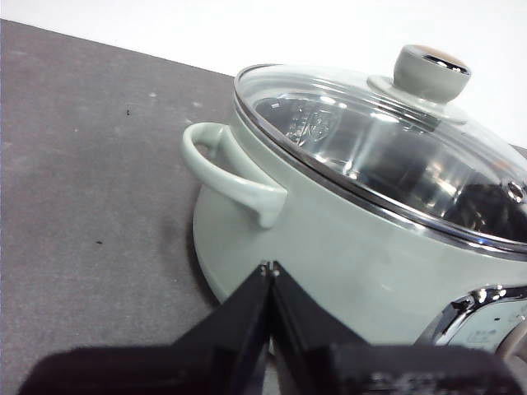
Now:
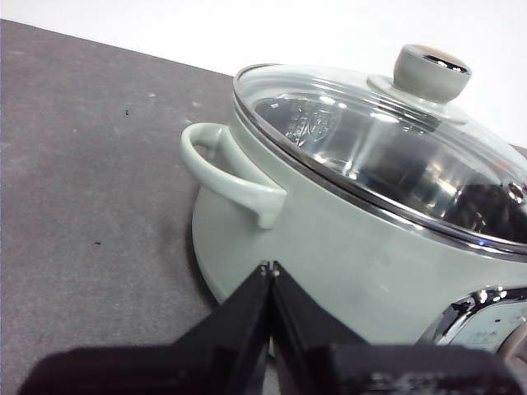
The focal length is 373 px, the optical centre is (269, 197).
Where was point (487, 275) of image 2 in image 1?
[486, 273]
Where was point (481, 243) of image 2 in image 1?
[481, 242]
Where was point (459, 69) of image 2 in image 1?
[458, 69]
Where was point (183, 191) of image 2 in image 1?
[183, 191]
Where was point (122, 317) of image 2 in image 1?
[123, 316]
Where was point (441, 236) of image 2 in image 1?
[442, 235]
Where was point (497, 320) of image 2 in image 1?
[497, 319]
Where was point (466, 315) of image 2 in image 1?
[465, 314]
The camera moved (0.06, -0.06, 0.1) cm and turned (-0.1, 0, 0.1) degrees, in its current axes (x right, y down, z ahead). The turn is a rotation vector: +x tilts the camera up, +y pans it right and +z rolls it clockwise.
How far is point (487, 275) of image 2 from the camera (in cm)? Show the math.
Same point in image 1: (486, 273)
Lens distortion: small
Corrected for the turn = (486, 273) rotated by (0.1, 0, -0.1) degrees = (486, 272)
Disparity in y = 272 - 275 = -3 px, too small to triangulate
Depth ≈ 18.6 cm
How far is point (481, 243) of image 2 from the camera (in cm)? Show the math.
Same point in image 1: (481, 242)
Lens distortion: small
Corrected for the turn = (481, 242) rotated by (0.1, 0, -0.1) degrees = (481, 241)
Disparity in y = 241 - 243 = -2 px, too small to triangulate
Depth ≈ 17.9 cm
